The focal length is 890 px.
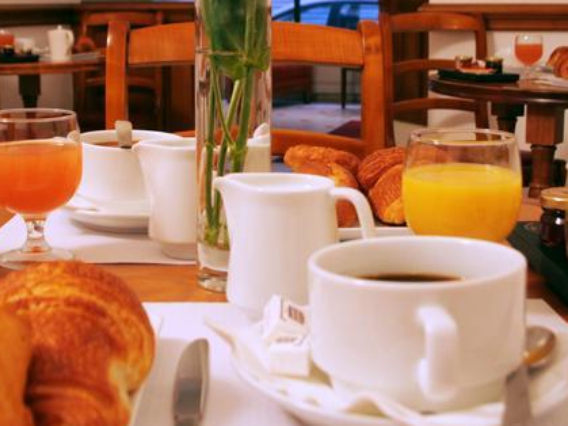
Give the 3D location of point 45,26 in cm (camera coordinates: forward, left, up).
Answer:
(528, 145, 113)

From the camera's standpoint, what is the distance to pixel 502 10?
155 inches

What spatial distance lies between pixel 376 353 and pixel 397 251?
0.11 m

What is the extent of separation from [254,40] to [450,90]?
1876mm

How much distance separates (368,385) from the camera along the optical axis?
1.66 ft

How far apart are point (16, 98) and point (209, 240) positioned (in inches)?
175

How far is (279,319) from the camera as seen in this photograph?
611 mm

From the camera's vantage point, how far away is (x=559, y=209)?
2.92ft

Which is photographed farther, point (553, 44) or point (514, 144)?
point (553, 44)

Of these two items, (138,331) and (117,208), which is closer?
(138,331)

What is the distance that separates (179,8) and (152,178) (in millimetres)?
5077

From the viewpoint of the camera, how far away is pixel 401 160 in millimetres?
1080

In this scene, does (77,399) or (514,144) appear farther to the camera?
(514,144)

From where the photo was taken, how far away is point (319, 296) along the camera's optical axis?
20.5 inches

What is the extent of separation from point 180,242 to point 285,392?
1.32 feet

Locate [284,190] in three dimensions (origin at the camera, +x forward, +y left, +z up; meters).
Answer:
(0.67, 0.00, 0.02)

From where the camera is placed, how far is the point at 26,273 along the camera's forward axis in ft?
1.93

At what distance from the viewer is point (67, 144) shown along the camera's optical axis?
0.88m

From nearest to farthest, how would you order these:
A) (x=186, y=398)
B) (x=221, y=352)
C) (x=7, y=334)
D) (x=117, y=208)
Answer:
1. (x=7, y=334)
2. (x=186, y=398)
3. (x=221, y=352)
4. (x=117, y=208)

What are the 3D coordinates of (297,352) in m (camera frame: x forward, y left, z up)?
(0.56, -0.01, -0.08)

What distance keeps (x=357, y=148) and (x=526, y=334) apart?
3.44 ft

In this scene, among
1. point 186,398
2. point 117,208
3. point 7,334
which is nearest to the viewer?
point 7,334

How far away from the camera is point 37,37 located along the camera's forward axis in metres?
5.17
